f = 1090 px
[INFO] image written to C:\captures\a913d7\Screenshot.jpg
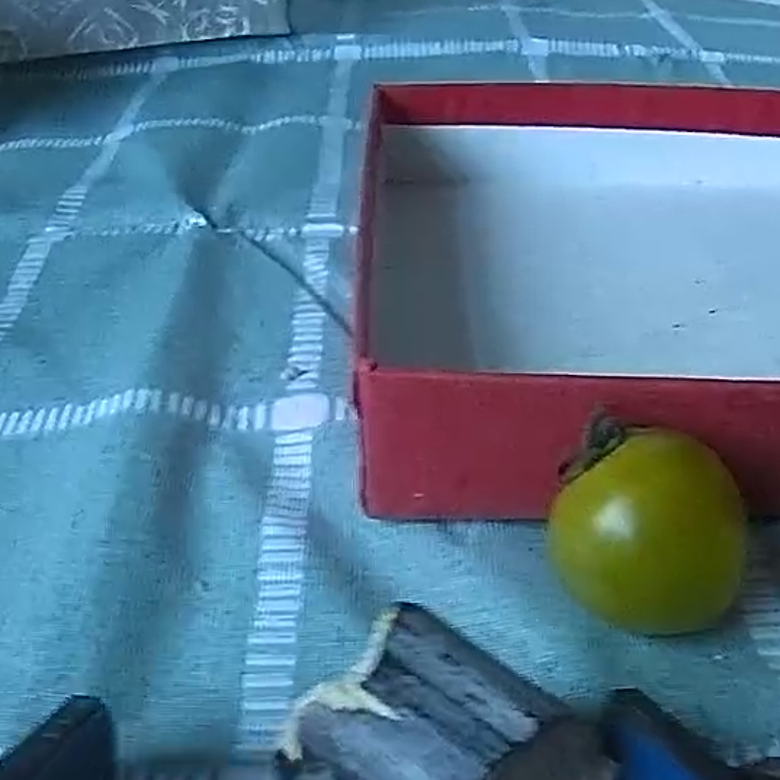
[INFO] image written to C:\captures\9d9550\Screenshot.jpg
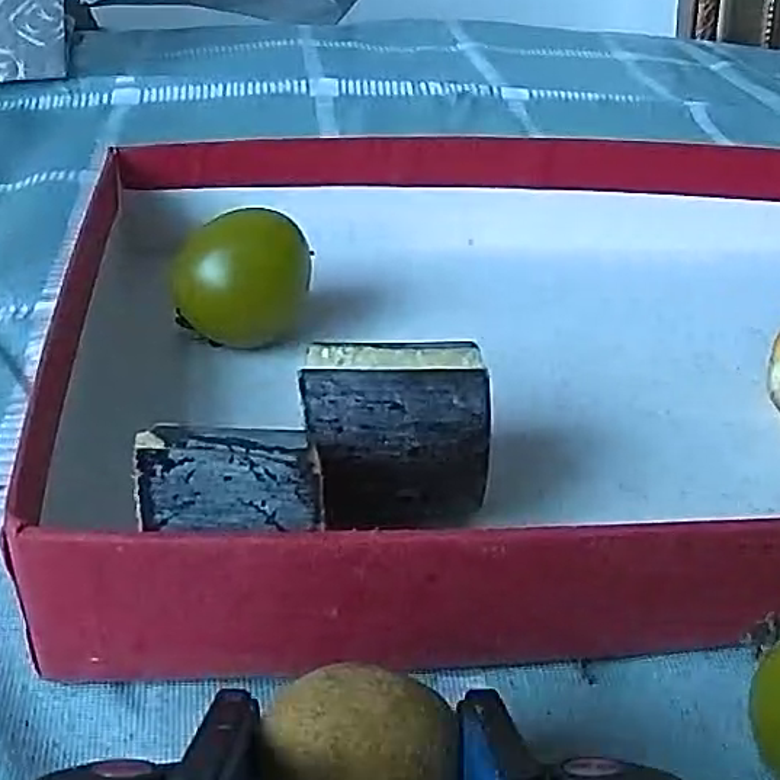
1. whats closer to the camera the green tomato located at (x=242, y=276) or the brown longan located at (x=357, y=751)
That's the brown longan.
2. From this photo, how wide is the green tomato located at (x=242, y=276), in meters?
0.035m or so.
